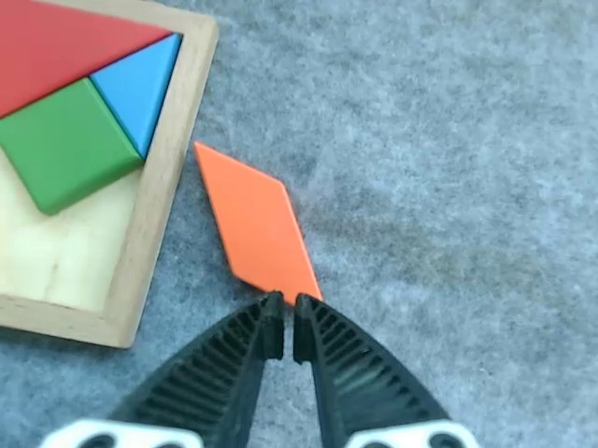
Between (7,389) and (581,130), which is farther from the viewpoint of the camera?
(581,130)

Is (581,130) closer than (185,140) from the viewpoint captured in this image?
No

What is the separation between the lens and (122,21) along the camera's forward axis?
15.3 centimetres

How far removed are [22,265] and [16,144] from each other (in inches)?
1.58

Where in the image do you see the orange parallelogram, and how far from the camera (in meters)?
(254, 225), 0.138 meters

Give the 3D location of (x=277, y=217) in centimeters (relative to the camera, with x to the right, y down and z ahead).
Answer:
(-1.0, -0.2, 13.9)

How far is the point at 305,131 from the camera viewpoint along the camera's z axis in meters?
0.16

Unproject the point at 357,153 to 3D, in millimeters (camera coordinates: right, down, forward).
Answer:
(18, -27, 158)

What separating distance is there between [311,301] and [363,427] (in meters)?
0.04

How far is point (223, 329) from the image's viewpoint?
106mm

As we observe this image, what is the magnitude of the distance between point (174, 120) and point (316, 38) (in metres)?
0.07

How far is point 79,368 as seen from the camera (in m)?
0.13

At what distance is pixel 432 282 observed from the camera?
0.15m

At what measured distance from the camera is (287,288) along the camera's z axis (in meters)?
0.14

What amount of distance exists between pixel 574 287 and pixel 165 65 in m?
0.17

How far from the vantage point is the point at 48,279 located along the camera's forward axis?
0.14m

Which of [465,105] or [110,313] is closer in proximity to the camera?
[110,313]

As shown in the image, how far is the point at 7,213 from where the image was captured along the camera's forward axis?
140 millimetres

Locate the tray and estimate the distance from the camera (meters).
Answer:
(154, 215), 0.140 meters
